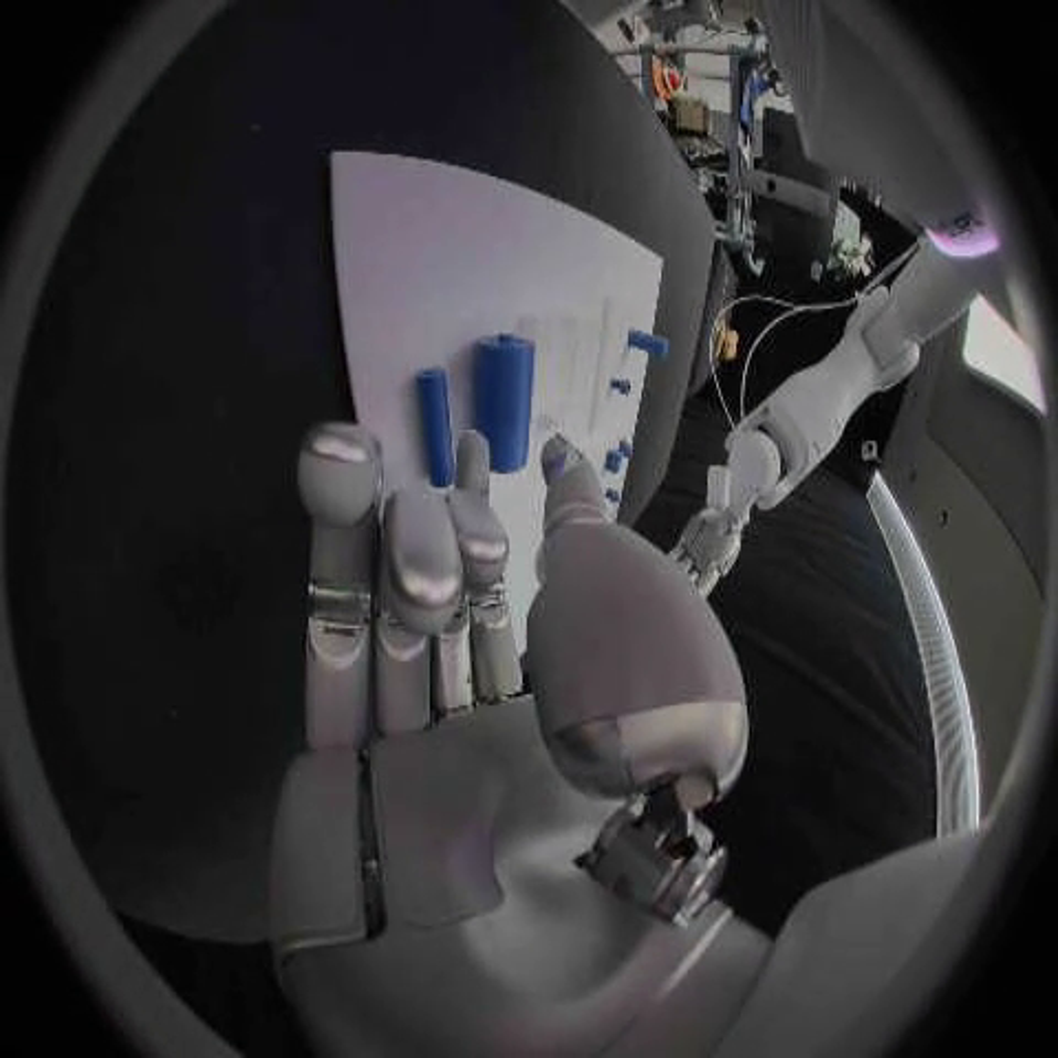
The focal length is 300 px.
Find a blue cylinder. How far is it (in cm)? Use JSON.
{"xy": [505, 362], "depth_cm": 13.3}
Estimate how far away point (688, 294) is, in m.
0.44
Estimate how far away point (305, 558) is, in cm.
12.0
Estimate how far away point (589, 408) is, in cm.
27.8
